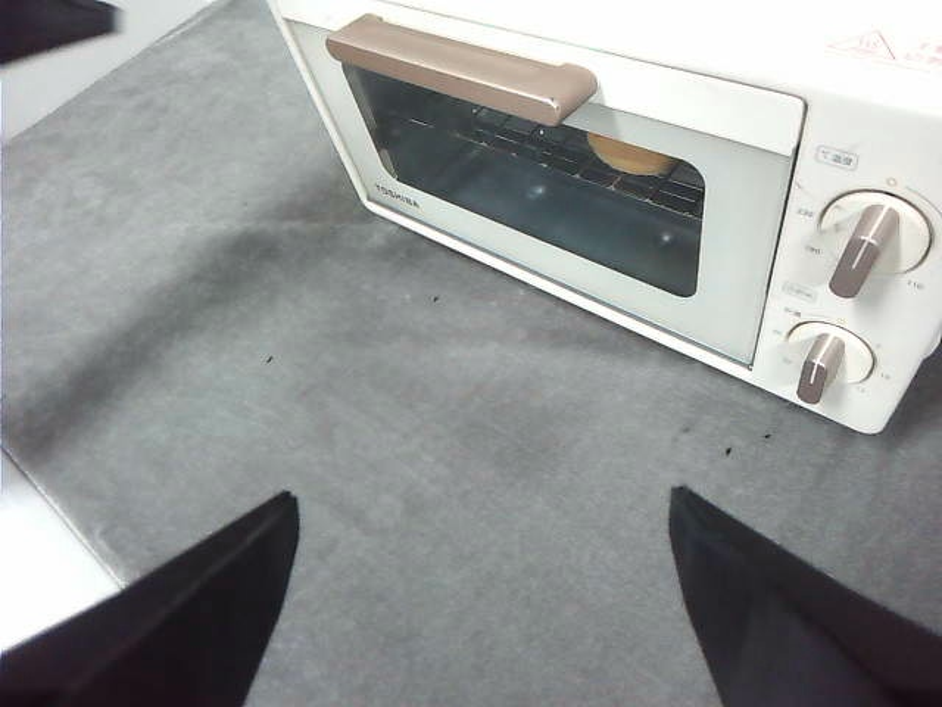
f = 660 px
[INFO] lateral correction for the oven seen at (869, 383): right
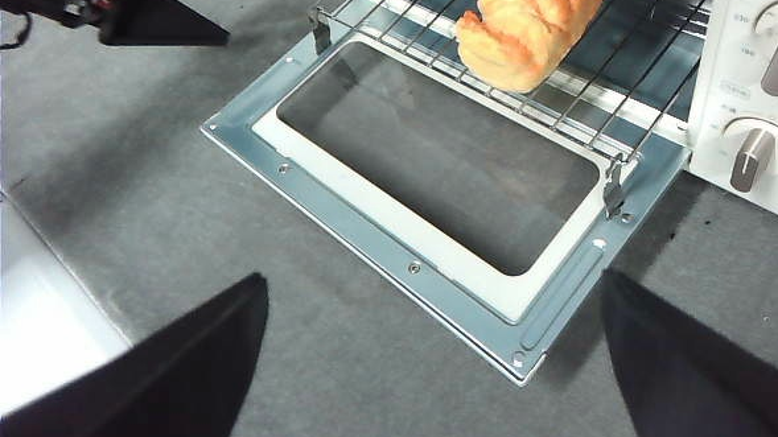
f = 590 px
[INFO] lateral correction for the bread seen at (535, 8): right
